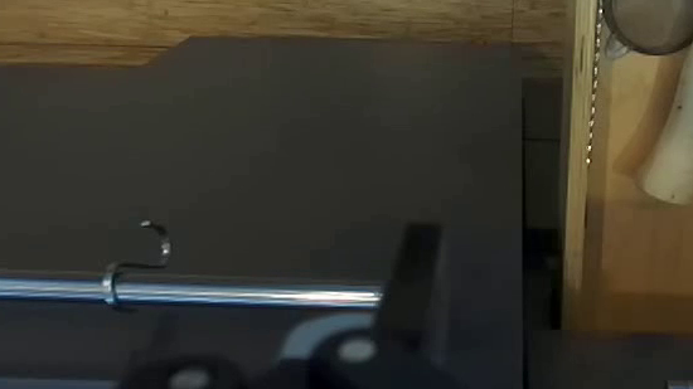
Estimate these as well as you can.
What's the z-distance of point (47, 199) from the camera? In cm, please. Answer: 74.3 cm.
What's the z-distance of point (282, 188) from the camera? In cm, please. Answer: 74.1 cm.
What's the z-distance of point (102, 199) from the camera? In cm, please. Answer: 73.6 cm.
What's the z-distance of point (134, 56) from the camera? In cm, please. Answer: 136.3 cm.
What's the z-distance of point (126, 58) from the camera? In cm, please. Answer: 136.7 cm.
